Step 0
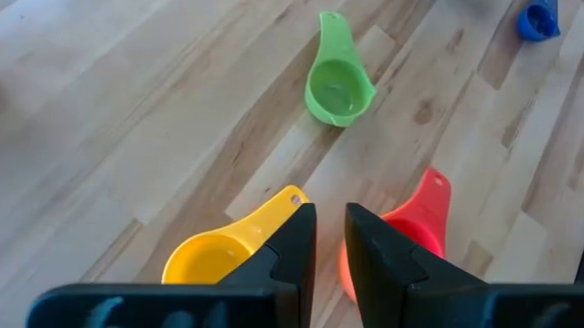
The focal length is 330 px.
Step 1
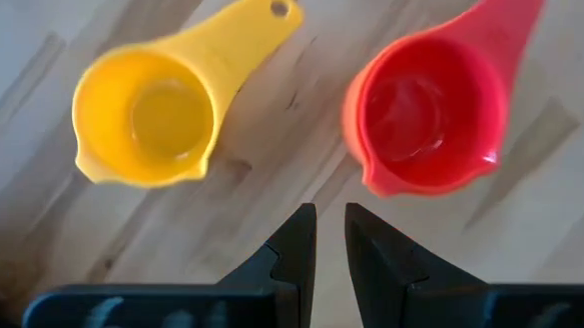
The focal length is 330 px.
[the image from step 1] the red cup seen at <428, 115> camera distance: 0.211 m
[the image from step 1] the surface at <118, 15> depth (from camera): 0.199 m
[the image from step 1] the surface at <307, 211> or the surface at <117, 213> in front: the surface at <307, 211>
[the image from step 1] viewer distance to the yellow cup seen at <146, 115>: 0.203 m
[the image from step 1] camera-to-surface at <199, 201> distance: 0.217 m
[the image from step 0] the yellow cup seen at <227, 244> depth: 0.261 m
